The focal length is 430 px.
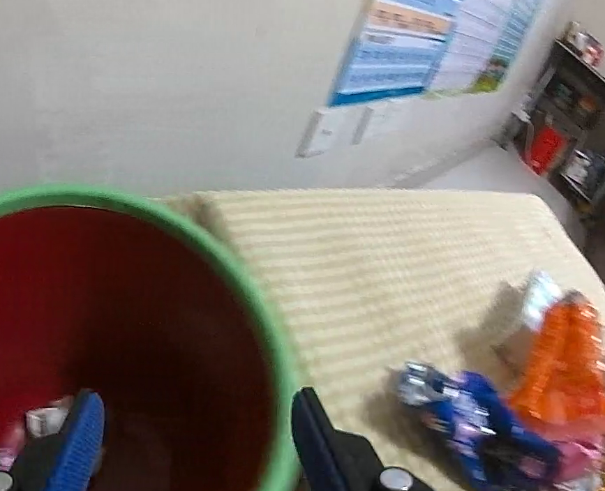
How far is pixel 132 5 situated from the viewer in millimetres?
305

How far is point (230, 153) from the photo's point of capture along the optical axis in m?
0.563

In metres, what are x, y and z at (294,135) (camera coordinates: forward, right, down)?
(0.657, -0.007, -0.171)

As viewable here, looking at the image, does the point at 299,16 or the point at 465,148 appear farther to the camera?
the point at 465,148

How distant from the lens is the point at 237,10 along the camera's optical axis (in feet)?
1.307

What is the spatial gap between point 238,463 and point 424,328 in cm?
17.2

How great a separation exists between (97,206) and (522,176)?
225.5 centimetres

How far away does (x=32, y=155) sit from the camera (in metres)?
0.326

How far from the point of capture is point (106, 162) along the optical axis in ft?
1.334

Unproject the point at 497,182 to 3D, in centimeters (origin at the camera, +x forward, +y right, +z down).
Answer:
(181.7, 90.5, -30.0)

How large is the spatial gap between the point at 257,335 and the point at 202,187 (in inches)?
14.98

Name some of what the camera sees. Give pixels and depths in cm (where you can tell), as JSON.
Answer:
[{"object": "blue-and-white printed chart", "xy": [447, 6], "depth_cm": 73.0}, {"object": "cream-and-yellow checked cloth", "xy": [398, 264], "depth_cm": 35.4}, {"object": "orange packet", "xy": [566, 369]}, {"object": "plain off-white wall", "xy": [35, 13], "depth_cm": 24.3}, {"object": "blue foil packet", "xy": [468, 418], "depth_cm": 22.5}]

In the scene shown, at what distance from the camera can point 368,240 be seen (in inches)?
14.20

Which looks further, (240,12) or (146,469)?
(240,12)

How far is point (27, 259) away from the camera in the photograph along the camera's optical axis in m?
0.240

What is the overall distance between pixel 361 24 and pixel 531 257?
39.2cm

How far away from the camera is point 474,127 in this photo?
158.0 cm

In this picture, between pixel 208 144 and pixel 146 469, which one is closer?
pixel 146 469
